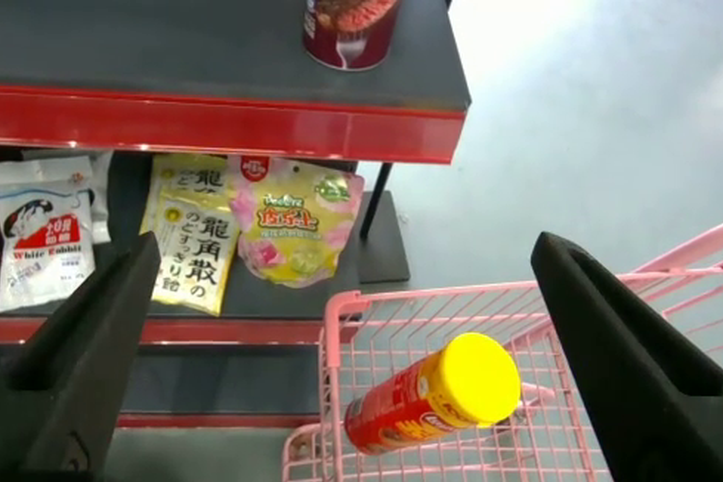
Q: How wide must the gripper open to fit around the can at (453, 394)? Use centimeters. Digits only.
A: 6.0
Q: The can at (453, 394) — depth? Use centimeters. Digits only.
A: 35.8
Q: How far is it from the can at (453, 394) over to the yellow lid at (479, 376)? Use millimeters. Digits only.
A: 28
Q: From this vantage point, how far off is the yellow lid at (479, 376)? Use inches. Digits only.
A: 14.5
